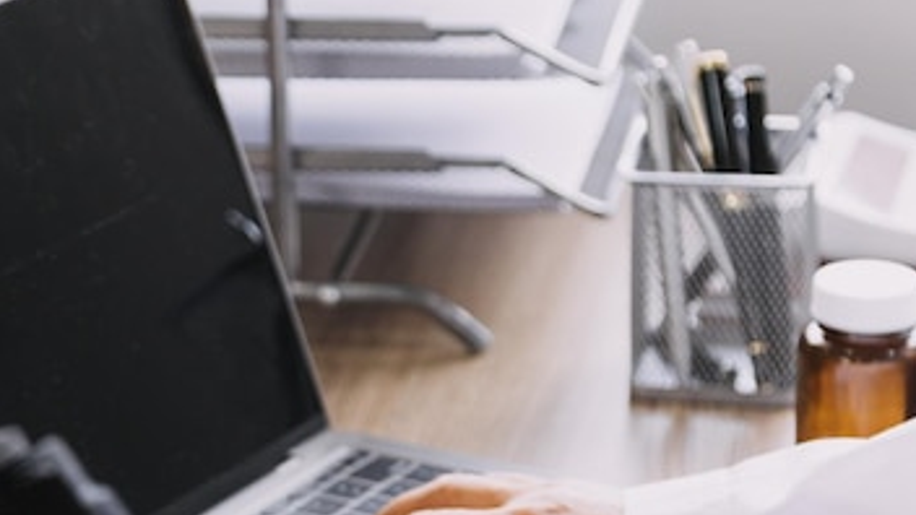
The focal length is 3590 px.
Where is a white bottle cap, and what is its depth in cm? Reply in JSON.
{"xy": [867, 297], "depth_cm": 151.4}
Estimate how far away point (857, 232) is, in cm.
177.2
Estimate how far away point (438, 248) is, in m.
1.886
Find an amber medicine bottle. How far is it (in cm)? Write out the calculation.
Pixel: (860, 349)
Opposite edges: (839, 435), (883, 261)
Apparent span = sqrt((883 - 839)**2 + (435 - 261)**2) = 179 px
Actual span ~ 7.7 cm
Depth = focal length * actual span / apparent span = 3590 * 7.7 / 179 = 154.4 cm
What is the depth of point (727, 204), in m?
1.657
